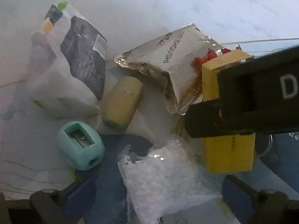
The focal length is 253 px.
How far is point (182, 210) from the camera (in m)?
0.15
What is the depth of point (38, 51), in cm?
15.2
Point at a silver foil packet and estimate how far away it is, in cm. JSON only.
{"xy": [176, 62], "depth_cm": 20.2}
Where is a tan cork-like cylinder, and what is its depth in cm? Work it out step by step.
Pixel: (122, 101)
Edges: (106, 95), (136, 109)
Apparent size = sqrt((136 - 106)^2 + (109 - 95)^2) = 33 px
Real size: about 2.7 cm
Depth = focal length * real size / apparent size = 253 * 2.7 / 33 = 20.7 cm
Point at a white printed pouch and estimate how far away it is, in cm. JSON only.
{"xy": [68, 69], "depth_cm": 16.4}
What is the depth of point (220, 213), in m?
0.16
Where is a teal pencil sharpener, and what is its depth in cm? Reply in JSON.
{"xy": [80, 146], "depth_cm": 15.8}
